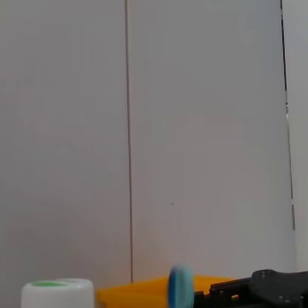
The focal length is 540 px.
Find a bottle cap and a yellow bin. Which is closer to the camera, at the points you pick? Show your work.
Bottle cap: pixel (57, 295), depth ~ 23.7 cm
Yellow bin: pixel (137, 303), depth ~ 55.1 cm
Depths: 23.7 < 55.1
Closer to the camera: bottle cap
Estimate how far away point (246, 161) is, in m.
0.850
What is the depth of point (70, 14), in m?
0.597
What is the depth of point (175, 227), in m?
0.701
